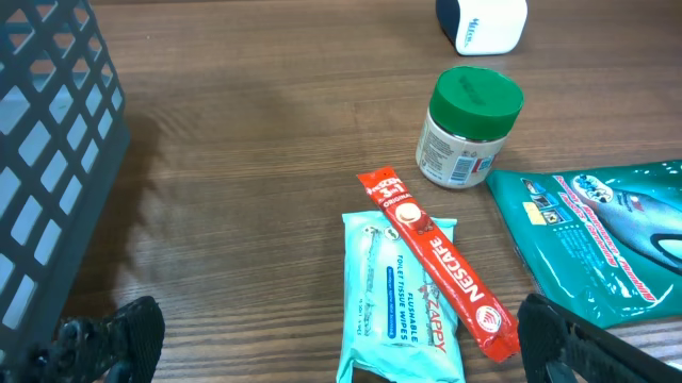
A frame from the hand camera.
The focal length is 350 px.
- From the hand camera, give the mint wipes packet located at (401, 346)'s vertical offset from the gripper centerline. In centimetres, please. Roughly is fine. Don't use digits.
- Nine centimetres down.
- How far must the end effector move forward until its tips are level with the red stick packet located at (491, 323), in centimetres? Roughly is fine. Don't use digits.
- Seven centimetres.
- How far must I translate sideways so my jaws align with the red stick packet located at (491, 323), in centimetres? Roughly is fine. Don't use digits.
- Nine centimetres right.
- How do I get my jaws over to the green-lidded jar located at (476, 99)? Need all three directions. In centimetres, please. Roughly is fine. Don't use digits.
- Ten centimetres right, two centimetres up, nineteen centimetres forward.
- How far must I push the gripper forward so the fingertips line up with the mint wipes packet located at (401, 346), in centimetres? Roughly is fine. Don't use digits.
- Six centimetres.
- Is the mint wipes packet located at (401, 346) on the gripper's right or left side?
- Right.
